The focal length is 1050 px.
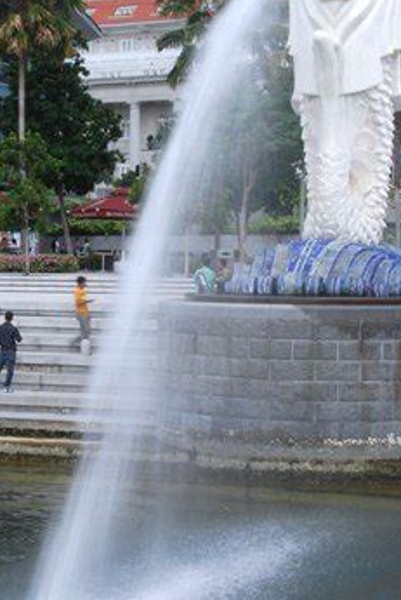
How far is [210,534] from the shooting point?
12243 mm

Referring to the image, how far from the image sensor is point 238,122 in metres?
41.1

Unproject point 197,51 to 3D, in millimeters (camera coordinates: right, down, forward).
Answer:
(-131, -9117, 38715)

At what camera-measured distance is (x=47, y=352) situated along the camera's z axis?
772 inches

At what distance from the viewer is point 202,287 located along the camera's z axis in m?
20.4

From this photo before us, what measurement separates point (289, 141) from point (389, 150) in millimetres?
23668

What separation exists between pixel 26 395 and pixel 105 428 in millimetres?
1674

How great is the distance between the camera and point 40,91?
4620cm

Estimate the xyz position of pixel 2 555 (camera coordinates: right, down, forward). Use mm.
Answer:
(-2099, 2708, 11107)

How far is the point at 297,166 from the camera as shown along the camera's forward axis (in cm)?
4591

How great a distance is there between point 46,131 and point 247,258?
11.1 metres

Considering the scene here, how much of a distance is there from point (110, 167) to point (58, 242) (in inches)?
239

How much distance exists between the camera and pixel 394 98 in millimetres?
18326

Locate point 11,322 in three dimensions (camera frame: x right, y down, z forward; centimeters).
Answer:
(-329, 39, 1821)

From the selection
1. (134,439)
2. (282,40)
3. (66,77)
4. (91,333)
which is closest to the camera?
(134,439)

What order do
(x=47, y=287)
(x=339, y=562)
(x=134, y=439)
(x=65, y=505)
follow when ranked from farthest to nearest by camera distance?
(x=47, y=287), (x=134, y=439), (x=65, y=505), (x=339, y=562)

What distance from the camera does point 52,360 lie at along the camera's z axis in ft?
61.9

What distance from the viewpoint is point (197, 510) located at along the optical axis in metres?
13.4

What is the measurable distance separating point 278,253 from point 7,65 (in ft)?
105

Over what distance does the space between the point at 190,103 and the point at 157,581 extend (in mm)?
7965

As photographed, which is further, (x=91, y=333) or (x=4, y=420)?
(x=91, y=333)

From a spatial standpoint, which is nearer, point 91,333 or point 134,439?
point 134,439

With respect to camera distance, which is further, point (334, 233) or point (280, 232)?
point (280, 232)
